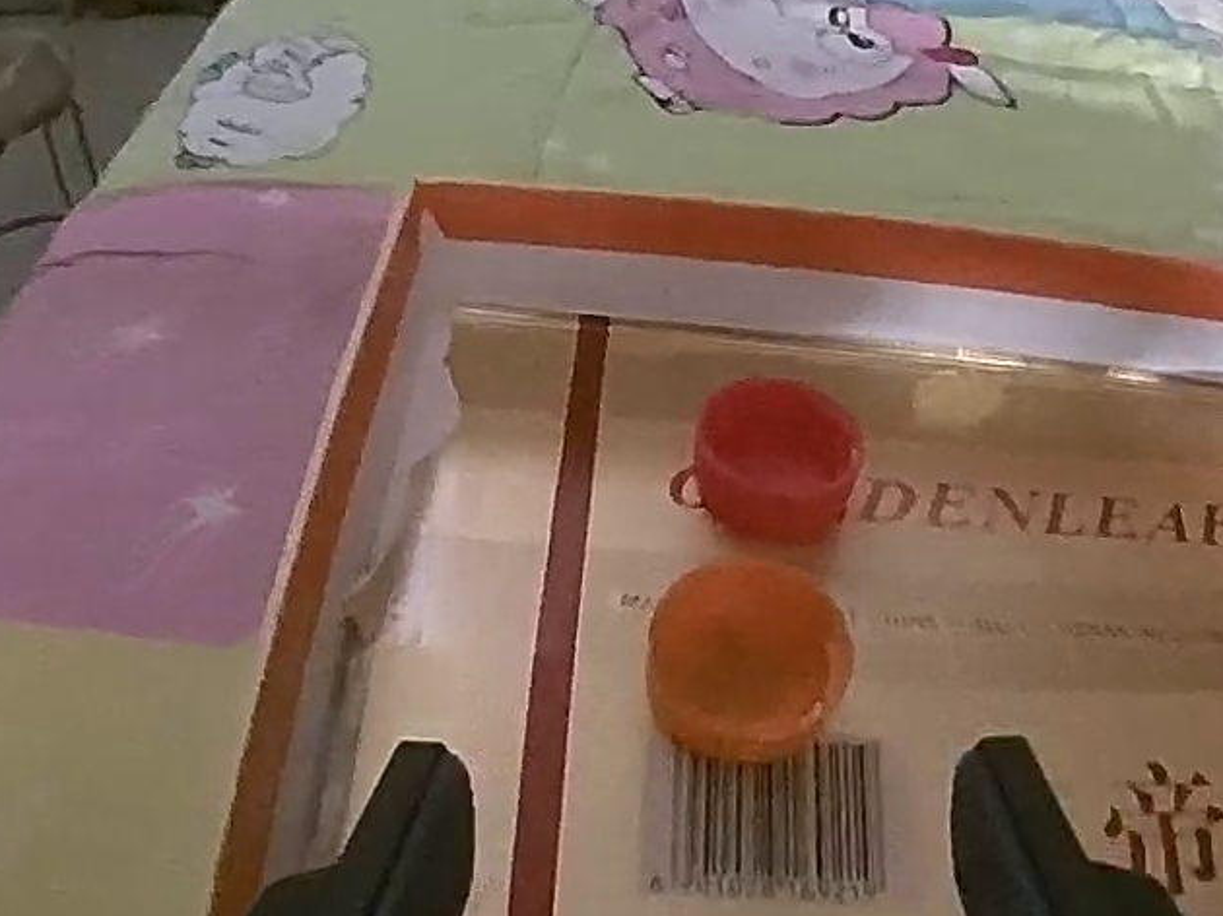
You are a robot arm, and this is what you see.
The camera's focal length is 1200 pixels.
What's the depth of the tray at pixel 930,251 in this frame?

Approximately 23.2 cm.

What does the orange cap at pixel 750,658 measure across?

3.0 cm

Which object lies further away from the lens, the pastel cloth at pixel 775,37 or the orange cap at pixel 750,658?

The more distant is the pastel cloth.

